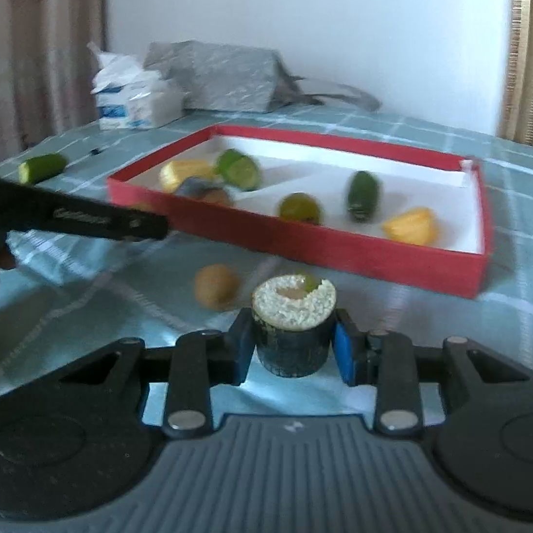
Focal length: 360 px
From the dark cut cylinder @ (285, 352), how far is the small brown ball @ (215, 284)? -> 8.8 centimeters
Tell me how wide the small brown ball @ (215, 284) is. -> 2.6 centimeters
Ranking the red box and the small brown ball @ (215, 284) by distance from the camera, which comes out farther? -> the red box
